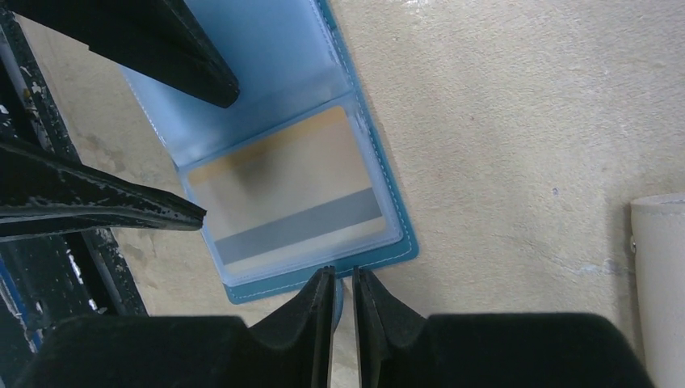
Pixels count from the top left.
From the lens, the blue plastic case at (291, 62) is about 5.7 inches away.
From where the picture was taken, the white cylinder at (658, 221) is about 4.4 inches away.
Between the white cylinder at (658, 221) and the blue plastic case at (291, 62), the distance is 5.6 inches.
